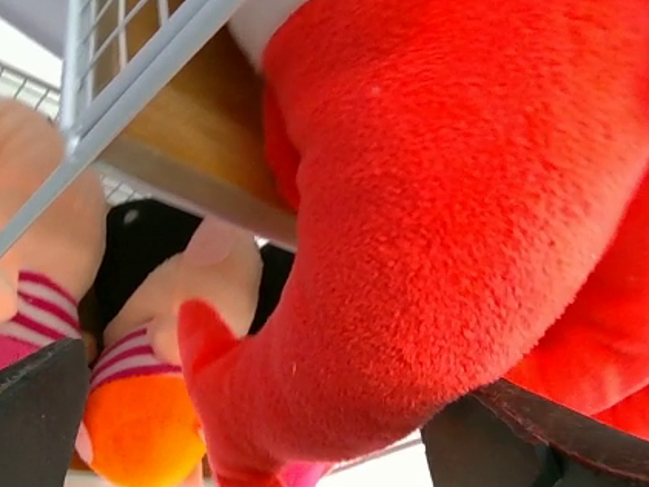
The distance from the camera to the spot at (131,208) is 13.1 inches.
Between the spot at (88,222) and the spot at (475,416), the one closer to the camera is the spot at (475,416).
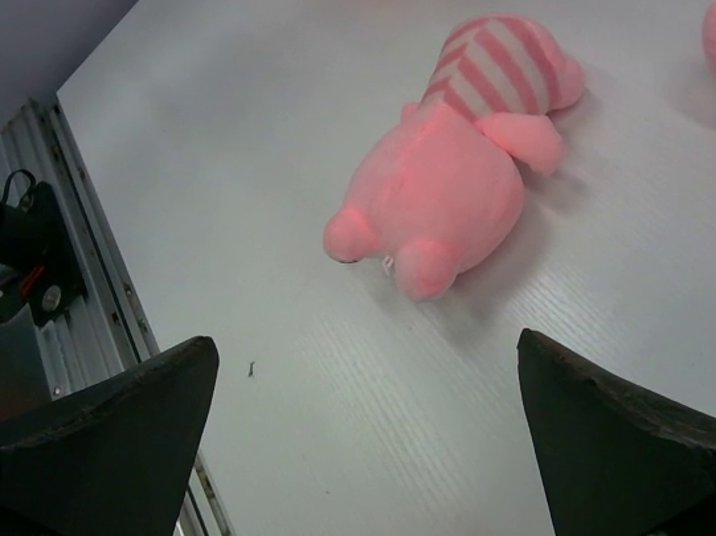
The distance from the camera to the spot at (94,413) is 3.6 inches.
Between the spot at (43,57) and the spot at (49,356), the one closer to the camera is the spot at (49,356).
